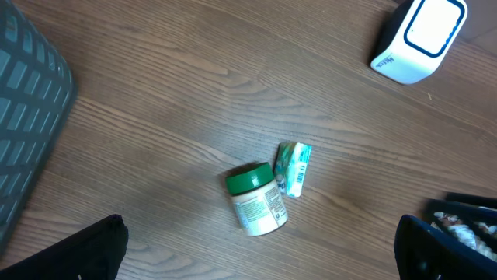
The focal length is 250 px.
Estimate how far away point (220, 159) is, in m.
0.38
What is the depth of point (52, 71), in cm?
27.1
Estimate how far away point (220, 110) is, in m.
0.39
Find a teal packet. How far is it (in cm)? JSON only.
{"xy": [293, 152], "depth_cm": 35.5}
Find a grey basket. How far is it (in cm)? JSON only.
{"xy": [36, 82], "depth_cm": 25.2}
